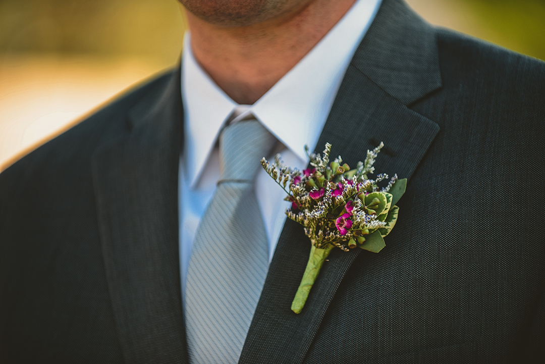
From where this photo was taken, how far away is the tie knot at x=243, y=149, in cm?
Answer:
48.5
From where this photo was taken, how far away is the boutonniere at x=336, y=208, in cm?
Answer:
40.9
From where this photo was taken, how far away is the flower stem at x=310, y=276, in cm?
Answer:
42.2
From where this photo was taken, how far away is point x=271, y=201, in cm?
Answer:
48.7
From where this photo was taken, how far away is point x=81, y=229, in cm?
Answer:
52.6
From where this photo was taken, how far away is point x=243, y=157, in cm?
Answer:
48.4
